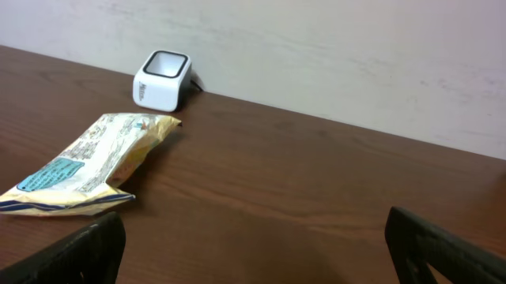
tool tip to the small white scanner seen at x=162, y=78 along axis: 41.5 cm
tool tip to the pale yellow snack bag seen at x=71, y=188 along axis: 13.3 cm
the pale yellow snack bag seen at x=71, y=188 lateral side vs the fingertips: left
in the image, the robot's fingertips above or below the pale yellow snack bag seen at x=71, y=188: below
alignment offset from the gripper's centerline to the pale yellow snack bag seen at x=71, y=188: left 17.5 cm, down 7.4 cm
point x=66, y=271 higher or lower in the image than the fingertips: lower
